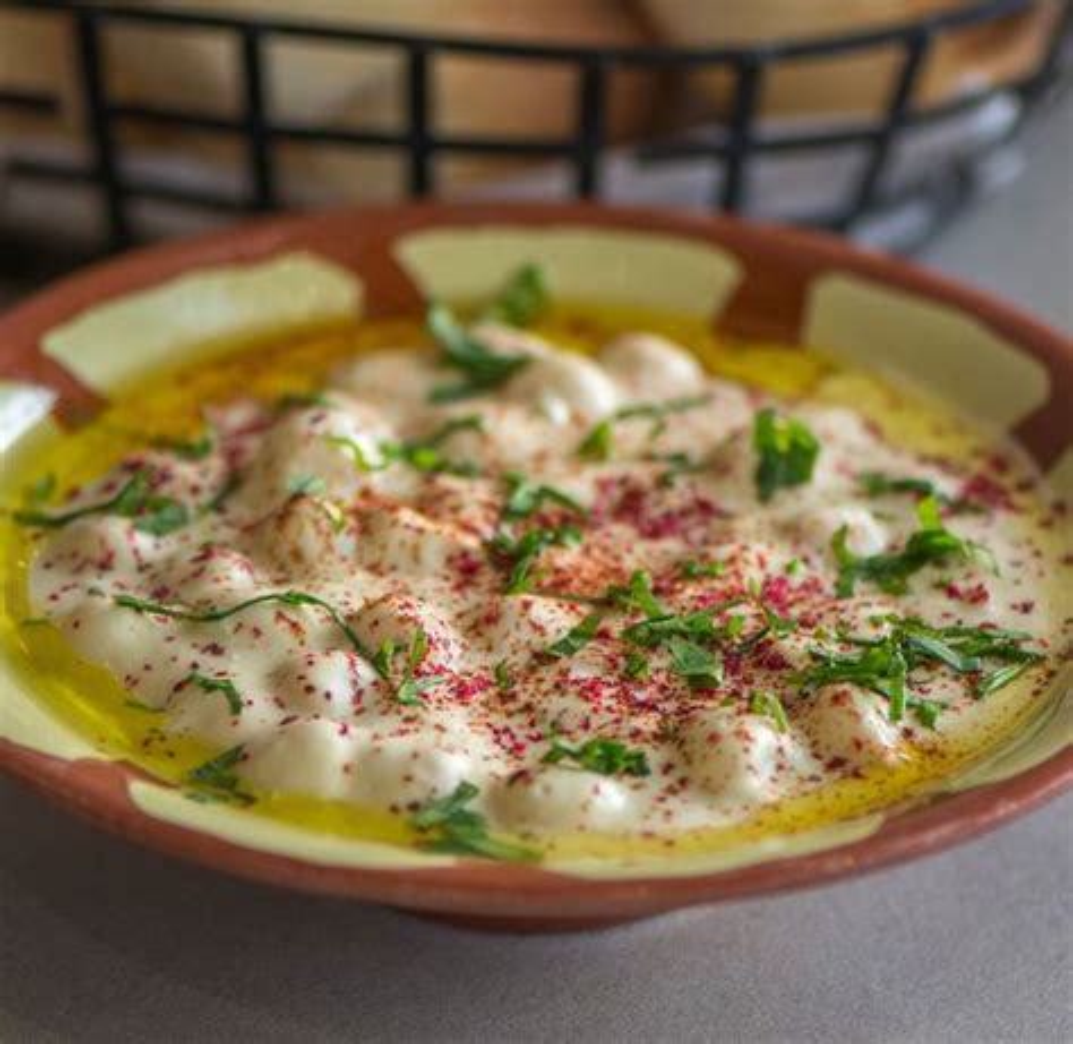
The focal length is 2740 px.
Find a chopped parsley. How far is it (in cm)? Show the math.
Pixel: (247, 605)
Opposite edges: (114, 598), (352, 628)
Apparent span = sqrt((352 - 114)^2 + (628 - 598)^2) = 240 px
True span: about 3.8 cm
Depth = focal length * true span / apparent span = 2740 * 3.8 / 240 = 43.4 cm
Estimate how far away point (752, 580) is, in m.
0.45
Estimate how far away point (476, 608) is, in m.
0.44
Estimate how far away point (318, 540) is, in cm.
44.9
